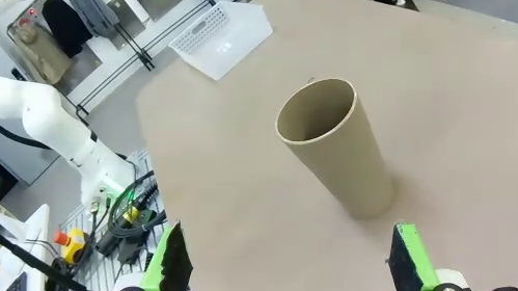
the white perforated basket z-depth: 91 centimeters
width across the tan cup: 7 centimeters
